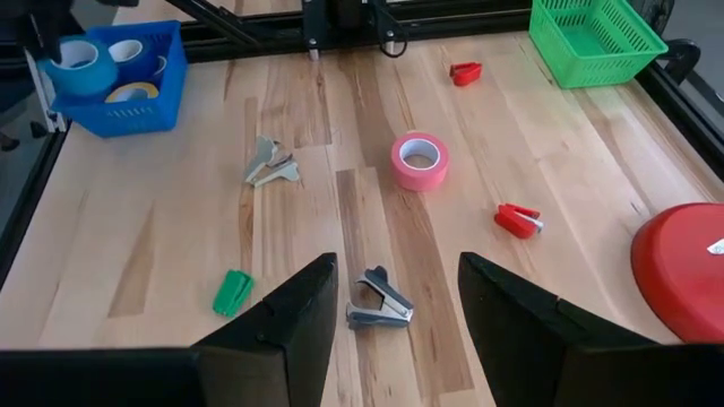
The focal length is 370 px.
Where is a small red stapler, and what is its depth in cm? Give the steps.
Location: (518, 218)
Edge pixels: (494, 214), (542, 228)
Size in pixels = sqrt((542 - 494)**2 + (228 - 214)**2) = 50 px
Physical size ~ 4.6 cm
Distance = focal length * physical size / size in pixels = 370 * 4.6 / 50 = 34.0 cm
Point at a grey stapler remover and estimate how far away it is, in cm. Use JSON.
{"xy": [389, 318], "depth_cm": 30.3}
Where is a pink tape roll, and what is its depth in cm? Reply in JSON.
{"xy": [420, 158], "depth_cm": 41.2}
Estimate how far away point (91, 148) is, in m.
0.43
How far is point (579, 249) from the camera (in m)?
0.35
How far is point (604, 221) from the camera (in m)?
0.37
